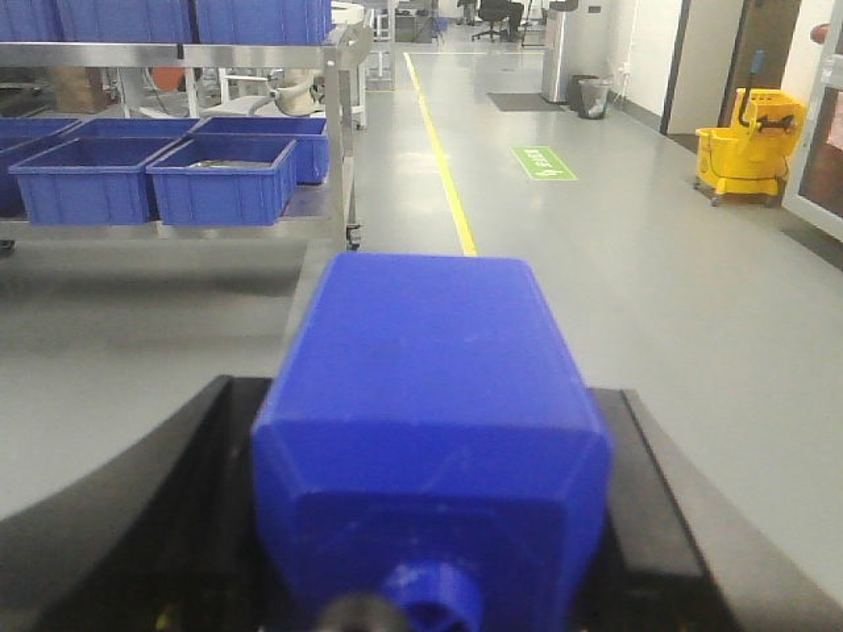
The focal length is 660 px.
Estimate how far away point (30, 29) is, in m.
1.733
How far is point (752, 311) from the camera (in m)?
2.269
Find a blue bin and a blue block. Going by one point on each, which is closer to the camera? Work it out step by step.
Blue bin: at (198, 196), depth ≈ 180.3 cm
Blue block: at (431, 441), depth ≈ 7.6 cm
Compare the depths: 7.6 < 180.3
Answer: blue block
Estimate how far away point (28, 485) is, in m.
1.500
